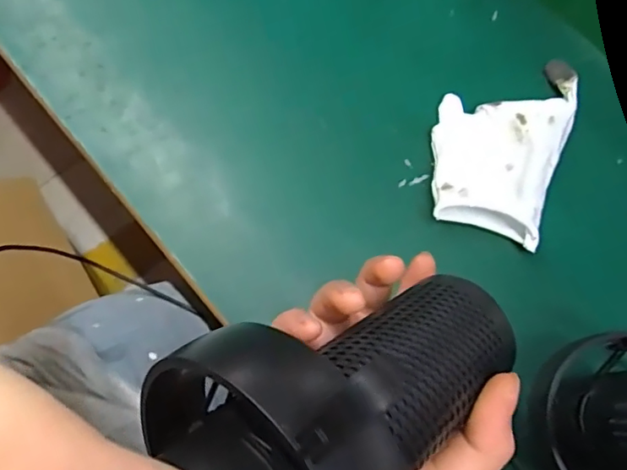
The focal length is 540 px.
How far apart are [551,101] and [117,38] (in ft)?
1.061

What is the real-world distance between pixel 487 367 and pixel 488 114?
225mm

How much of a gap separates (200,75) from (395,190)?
170mm

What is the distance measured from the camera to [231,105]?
40.1 centimetres

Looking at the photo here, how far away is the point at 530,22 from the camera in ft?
1.397

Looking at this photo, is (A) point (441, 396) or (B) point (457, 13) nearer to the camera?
(A) point (441, 396)

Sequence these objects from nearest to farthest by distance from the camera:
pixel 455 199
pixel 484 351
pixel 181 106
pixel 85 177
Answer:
pixel 484 351 → pixel 455 199 → pixel 181 106 → pixel 85 177

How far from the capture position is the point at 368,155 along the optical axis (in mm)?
391

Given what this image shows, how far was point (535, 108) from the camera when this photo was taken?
372 mm

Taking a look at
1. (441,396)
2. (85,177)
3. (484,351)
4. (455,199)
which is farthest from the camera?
(85,177)

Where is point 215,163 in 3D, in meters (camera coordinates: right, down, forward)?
(-0.071, -0.051, 0.387)

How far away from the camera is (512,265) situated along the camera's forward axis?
0.363 meters

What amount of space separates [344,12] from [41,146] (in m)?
0.952

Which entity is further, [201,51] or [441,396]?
[201,51]

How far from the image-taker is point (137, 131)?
0.391 meters

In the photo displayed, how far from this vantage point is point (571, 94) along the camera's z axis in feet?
1.260

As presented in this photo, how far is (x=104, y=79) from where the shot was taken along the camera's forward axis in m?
0.402

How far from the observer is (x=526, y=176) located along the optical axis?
0.360 meters

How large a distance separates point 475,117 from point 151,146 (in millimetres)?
231

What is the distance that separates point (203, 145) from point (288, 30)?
0.114 metres

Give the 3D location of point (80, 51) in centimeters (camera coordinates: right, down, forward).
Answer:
(-17.6, -13.9, 40.8)

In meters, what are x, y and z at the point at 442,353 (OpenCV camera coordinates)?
(0.046, 0.042, 0.193)

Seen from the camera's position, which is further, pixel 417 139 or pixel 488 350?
pixel 417 139
